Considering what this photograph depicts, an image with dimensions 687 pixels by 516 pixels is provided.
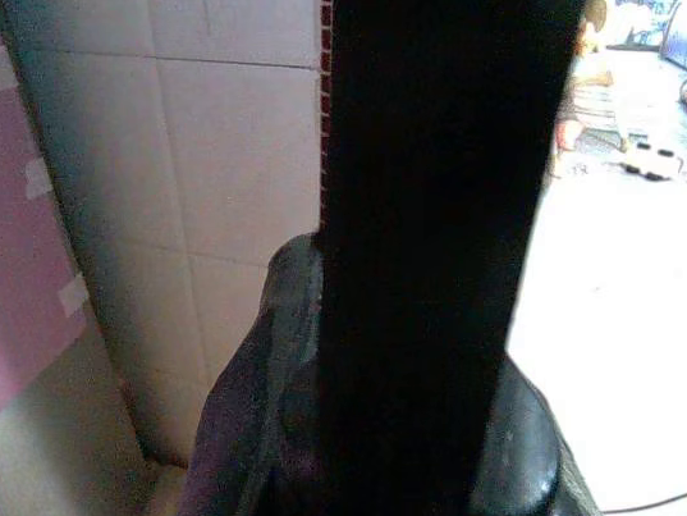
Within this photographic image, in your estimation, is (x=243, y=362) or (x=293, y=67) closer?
(x=243, y=362)

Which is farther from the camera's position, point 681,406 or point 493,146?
point 681,406

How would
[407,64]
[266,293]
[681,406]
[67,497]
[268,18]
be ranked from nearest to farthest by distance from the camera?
1. [407,64]
2. [266,293]
3. [268,18]
4. [67,497]
5. [681,406]

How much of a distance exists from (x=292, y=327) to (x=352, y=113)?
0.029 meters

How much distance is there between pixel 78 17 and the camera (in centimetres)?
55.0

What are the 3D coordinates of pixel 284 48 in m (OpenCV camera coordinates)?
(-0.057, -0.201, 0.497)

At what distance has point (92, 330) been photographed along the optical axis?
62.4cm

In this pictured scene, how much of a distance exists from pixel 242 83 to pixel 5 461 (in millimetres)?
446

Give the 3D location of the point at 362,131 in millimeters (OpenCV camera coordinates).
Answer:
(2, -15, 60)

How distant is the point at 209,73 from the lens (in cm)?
53.7

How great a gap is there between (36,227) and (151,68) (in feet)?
0.676

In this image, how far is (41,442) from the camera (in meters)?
0.553

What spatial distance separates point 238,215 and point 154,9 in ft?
0.768

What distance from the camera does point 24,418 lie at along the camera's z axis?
1.721ft

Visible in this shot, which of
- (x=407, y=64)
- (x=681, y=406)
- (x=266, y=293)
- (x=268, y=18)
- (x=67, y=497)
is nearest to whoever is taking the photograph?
(x=407, y=64)

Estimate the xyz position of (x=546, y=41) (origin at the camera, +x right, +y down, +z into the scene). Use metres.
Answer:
(0.021, -0.022, 0.054)

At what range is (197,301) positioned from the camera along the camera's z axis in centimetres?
71.9

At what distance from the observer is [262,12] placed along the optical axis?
0.486m

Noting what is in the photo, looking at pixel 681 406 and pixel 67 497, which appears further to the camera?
pixel 681 406

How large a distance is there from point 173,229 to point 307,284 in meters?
0.623

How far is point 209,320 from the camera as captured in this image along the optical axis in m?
0.731

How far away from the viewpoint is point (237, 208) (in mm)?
614

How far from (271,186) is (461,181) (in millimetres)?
536
